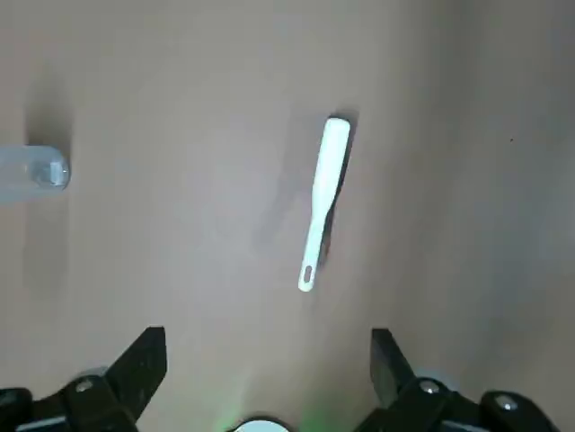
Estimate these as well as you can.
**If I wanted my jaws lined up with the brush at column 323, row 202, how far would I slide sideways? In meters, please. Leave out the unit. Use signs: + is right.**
0.057

